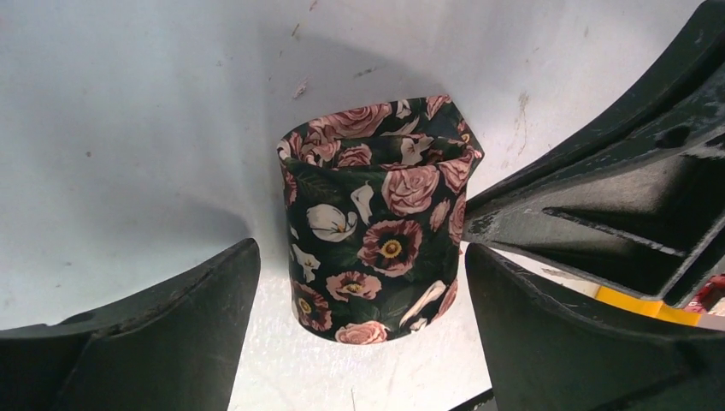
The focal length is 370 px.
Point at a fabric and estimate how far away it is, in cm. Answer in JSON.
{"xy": [381, 184], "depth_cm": 10.9}
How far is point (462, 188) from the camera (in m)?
0.128
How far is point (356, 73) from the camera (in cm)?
15.4
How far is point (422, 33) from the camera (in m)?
0.166
